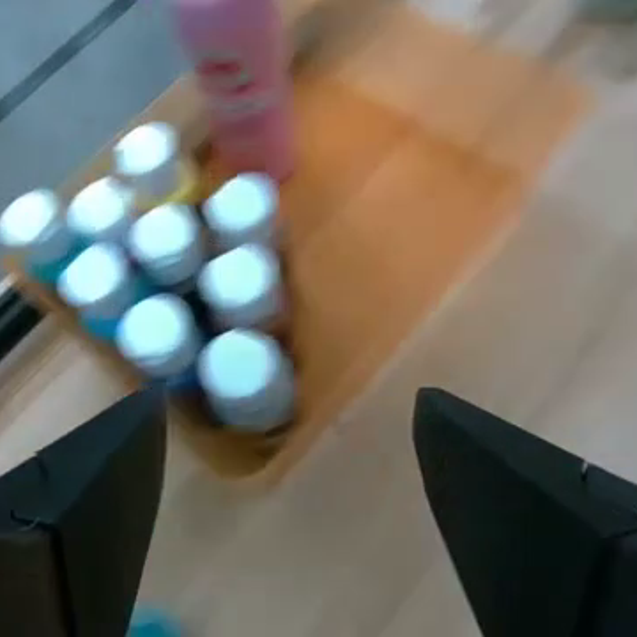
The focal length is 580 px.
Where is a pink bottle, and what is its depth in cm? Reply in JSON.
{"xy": [230, 29], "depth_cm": 25.2}
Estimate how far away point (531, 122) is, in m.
0.309
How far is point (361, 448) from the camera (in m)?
0.288
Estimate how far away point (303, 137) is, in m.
0.373
